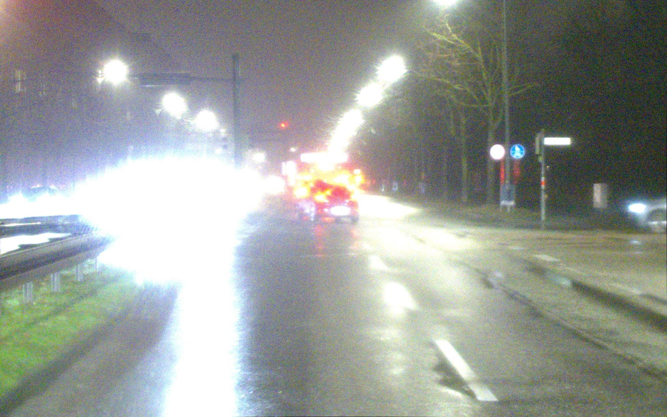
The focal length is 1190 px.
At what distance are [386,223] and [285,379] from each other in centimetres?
3297

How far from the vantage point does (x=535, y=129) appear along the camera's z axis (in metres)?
52.6

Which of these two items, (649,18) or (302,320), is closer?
(302,320)

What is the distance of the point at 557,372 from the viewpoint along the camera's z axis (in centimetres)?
985

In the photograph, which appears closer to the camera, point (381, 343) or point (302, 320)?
point (381, 343)

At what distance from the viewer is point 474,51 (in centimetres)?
5818

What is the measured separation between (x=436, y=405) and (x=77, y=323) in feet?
13.7

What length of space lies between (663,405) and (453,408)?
146cm

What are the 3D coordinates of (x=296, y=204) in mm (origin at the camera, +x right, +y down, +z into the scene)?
(-1236, 9, 42342)

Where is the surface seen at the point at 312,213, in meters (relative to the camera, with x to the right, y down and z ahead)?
(-0.67, 0.33, 42.07)

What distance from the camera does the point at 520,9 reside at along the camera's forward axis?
5577cm

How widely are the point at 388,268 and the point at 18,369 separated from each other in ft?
38.5

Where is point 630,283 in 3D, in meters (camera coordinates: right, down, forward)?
(4.50, 1.18, 17.93)

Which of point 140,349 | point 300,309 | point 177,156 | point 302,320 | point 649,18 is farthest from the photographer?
point 649,18

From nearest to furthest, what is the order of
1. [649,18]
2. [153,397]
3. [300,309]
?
[153,397]
[300,309]
[649,18]

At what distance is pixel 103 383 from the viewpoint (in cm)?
917

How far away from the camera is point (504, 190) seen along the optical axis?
5284cm

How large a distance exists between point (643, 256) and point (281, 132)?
21.0 m

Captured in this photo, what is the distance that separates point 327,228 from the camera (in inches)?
1660

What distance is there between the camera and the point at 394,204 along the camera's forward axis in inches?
1659

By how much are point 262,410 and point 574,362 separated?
3.51m

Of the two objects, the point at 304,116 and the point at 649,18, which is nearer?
the point at 304,116

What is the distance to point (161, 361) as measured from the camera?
10.4 meters
